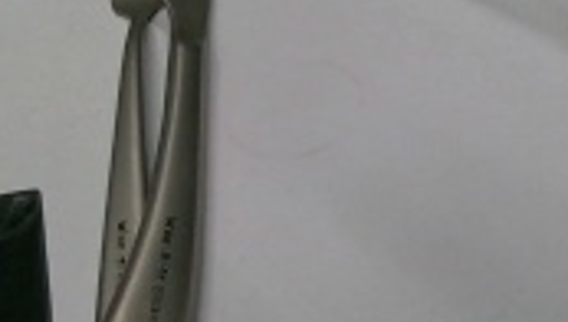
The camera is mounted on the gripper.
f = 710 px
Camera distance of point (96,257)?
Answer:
18.0 centimetres.
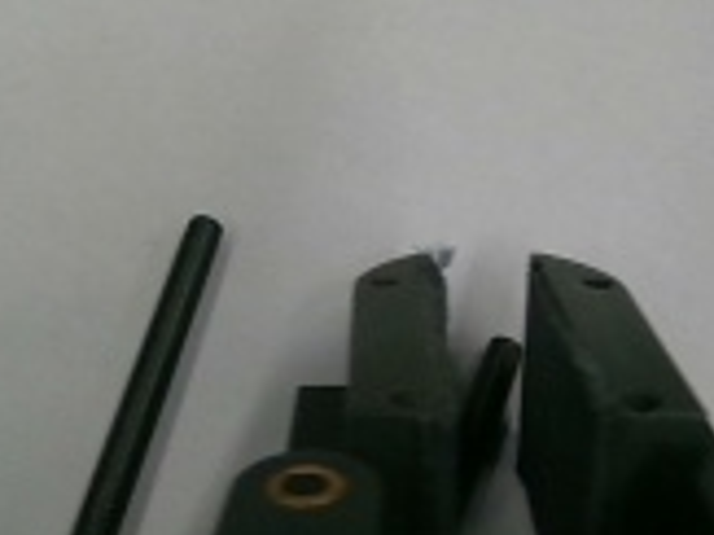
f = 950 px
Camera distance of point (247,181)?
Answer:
12.2 centimetres.
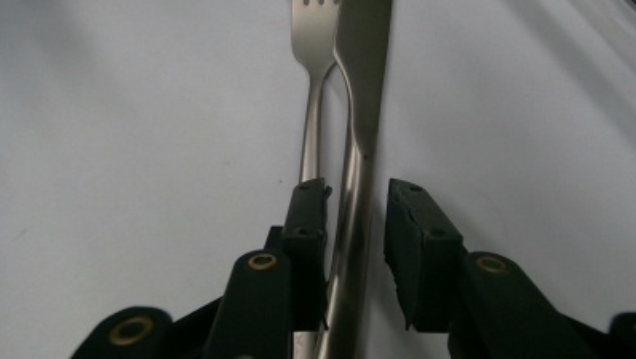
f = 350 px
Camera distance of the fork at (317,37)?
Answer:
12.9 centimetres.
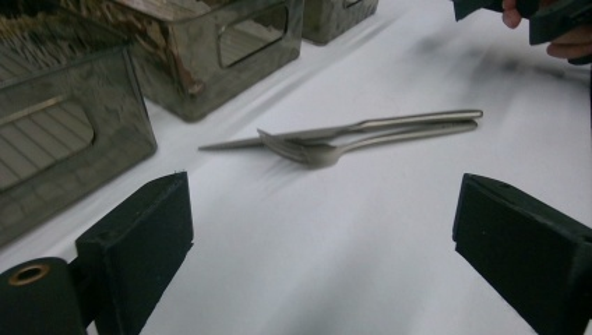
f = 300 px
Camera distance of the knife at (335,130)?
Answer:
23.1 centimetres.
